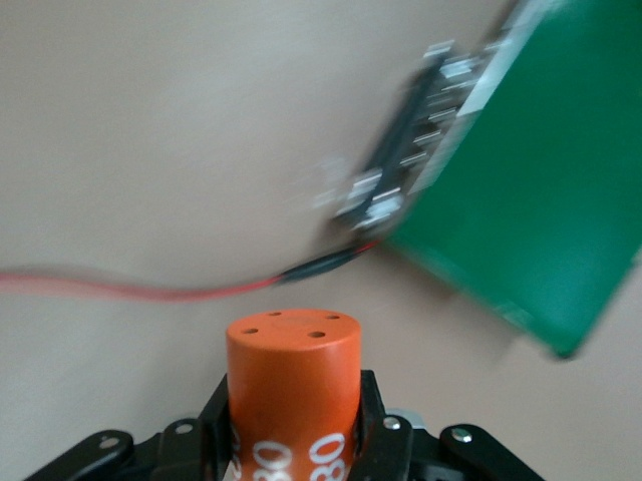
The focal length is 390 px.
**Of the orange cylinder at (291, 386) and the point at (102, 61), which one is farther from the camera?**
point at (102, 61)

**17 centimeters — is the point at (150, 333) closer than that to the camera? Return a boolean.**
False

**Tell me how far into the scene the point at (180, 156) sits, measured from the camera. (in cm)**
24.3

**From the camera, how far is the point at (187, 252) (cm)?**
25.2

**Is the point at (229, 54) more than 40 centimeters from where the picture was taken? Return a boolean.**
False

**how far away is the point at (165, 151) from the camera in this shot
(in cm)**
24.1

